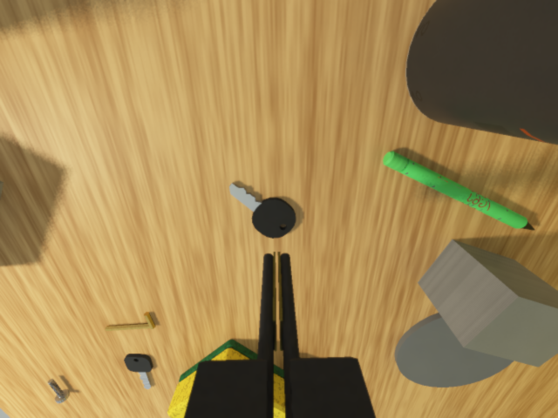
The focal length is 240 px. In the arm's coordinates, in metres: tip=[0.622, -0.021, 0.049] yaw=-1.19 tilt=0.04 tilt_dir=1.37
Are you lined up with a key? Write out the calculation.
Key: pixel (267, 212)
Spot straight below the gripper: (279, 206)
Offset right in the picture ~ -0.006 m
Offset up in the picture ~ -0.004 m
Picture right, in the arm's axes = (cos(yaw), sin(yaw)) = (cos(-1.19), sin(-1.19)) = (0.372, -0.928)
Picture up, in the arm's axes = (-sin(yaw), cos(yaw)) = (0.928, 0.372)
Move = offset right * picture right + offset up * picture up = -0.006 * (0.372, -0.928) + (-0.004) * (0.928, 0.372) = (-0.006, 0.004) m
Target = tip + move = (0.622, -0.021) + (-0.006, 0.004) = (0.616, -0.017) m
Length of the move = sqrt((-0.006)**2 + 0.004**2) = 0.007 m
Lined up (within 0.02 m)? 0.007 < 0.02, so yes
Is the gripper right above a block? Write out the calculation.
Block: pixel (493, 304)
Spot straight below the gripper: (279, 206)
Offset right in the picture ~ 0.099 m
Offset up in the picture ~ -0.033 m
Picture right, in the arm's axes = (cos(yaw), sin(yaw)) = (cos(-1.19), sin(-1.19)) = (0.372, -0.928)
Picture up, in the arm's axes = (-sin(yaw), cos(yaw)) = (0.928, 0.372)
Move = offset right * picture right + offset up * picture up = 0.099 * (0.372, -0.928) + (-0.033) * (0.928, 0.372) = (0.006, -0.104) m
Target = tip + move = (0.622, -0.021) + (0.006, -0.104) = (0.628, -0.125) m
Length of the move = sqrt(0.006**2 + (-0.104)**2) = 0.104 m
Lined up (within 0.02 m)? 0.104 >= 0.02, so no
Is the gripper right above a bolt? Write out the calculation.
Bolt: pixel (59, 391)
Spot straight below the gripper: (279, 206)
Offset right in the picture ~ -0.194 m
Offset up in the picture ~ -0.179 m
Picture right, in the arm's axes = (cos(yaw), sin(yaw)) = (cos(-1.19), sin(-1.19)) = (0.372, -0.928)
Picture up, in the arm's axes = (-sin(yaw), cos(yaw)) = (0.928, 0.372)
Move = offset right * picture right + offset up * picture up = -0.194 * (0.372, -0.928) + (-0.179) * (0.928, 0.372) = (-0.238, 0.113) m
Target = tip + move = (0.622, -0.021) + (-0.238, 0.113) = (0.384, 0.092) m
Length of the move = sqrt((-0.238)**2 + 0.113**2) = 0.263 m
Lined up (within 0.02 m)? 0.263 >= 0.02, so no
